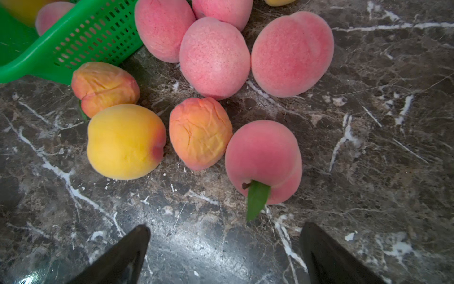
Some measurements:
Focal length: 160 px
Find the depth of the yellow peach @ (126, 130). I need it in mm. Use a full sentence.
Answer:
Relative to the camera, the yellow peach @ (126, 130) sits at a depth of 159 millimetres.
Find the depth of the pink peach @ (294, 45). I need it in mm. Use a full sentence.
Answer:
Relative to the camera, the pink peach @ (294, 45) sits at a depth of 144 millimetres.
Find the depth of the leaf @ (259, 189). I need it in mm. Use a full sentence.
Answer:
Relative to the camera, the leaf @ (259, 189) sits at a depth of 136 millimetres.
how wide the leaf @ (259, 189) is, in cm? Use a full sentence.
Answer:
To fit around the leaf @ (259, 189), the fingers should spread 1.5 centimetres.
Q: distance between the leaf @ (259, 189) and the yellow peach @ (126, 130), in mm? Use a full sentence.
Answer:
Measured in 3D, the distance from the leaf @ (259, 189) to the yellow peach @ (126, 130) is 139 millimetres.
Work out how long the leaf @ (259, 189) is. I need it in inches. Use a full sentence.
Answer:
At its longest, the leaf @ (259, 189) measures roughly 1.3 inches.
